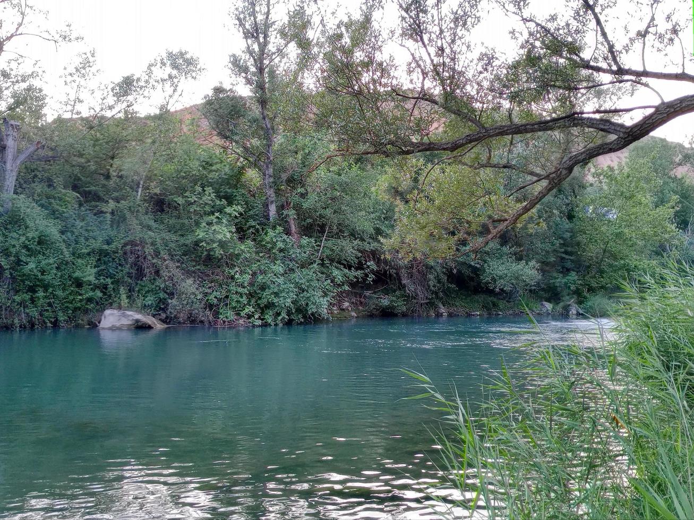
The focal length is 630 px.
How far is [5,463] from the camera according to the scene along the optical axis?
635cm

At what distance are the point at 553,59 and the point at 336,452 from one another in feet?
19.8

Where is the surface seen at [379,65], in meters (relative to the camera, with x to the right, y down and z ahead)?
(0.50, -2.97, 9.59)

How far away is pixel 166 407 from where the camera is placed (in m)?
9.39

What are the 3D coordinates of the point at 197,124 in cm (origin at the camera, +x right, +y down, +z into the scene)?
(-711, -644, 2992)

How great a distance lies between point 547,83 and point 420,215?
3.13 m

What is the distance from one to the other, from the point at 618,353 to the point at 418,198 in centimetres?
618

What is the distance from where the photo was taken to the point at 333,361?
14375 mm

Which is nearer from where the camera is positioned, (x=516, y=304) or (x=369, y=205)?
(x=369, y=205)

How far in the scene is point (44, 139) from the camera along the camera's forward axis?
23656 millimetres

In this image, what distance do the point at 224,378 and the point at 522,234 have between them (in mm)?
25274

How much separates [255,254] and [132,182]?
220 inches

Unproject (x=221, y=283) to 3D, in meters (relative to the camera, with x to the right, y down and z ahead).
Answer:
(-4.84, 0.89, 24.36)

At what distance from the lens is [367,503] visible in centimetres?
530

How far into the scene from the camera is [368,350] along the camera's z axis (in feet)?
53.8

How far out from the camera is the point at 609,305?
22.4 feet

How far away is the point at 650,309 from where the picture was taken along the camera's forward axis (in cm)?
609

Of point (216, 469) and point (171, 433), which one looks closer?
point (216, 469)

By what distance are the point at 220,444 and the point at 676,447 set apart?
487cm

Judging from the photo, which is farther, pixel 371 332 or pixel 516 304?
pixel 516 304

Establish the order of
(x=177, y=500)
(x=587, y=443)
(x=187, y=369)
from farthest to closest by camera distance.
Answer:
1. (x=187, y=369)
2. (x=177, y=500)
3. (x=587, y=443)

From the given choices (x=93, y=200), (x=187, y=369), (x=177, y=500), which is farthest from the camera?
(x=93, y=200)

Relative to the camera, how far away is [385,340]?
61.3ft
